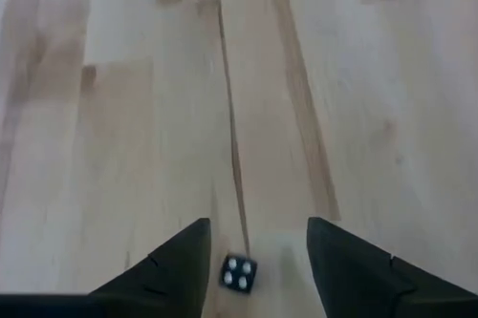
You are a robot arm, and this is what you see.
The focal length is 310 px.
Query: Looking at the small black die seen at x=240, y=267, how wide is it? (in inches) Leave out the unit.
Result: 0.6
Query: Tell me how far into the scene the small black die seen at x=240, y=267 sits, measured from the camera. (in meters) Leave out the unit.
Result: 0.135
